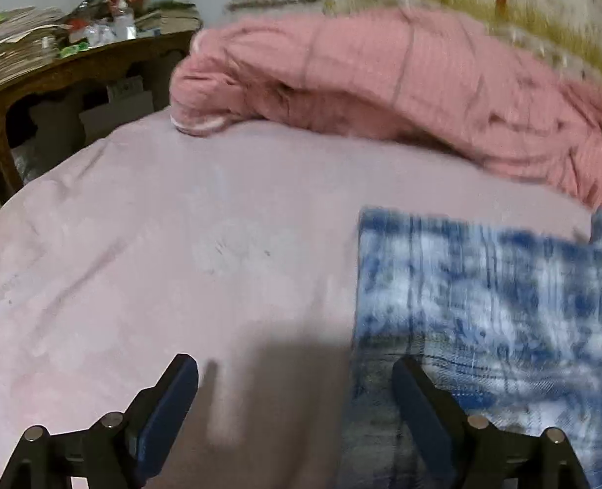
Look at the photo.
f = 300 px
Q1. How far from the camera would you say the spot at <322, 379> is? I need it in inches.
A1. about 5.3 in

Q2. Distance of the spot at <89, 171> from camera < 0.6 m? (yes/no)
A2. yes

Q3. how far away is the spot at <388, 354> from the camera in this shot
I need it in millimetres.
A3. about 132 mm

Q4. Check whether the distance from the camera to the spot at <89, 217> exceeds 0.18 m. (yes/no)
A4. yes

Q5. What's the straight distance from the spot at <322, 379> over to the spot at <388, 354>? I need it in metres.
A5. about 0.034 m

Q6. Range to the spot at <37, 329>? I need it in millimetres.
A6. about 132 mm

